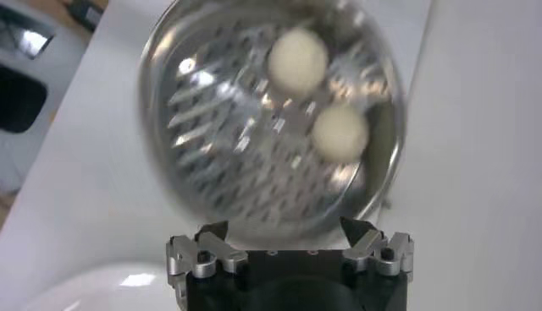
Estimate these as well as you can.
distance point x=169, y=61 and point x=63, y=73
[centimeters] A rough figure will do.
75 centimeters
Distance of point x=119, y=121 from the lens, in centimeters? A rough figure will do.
44 centimeters
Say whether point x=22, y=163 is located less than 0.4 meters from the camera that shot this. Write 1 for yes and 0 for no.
0
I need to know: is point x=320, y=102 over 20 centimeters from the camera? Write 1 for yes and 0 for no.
1
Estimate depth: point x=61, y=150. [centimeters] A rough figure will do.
41 centimeters
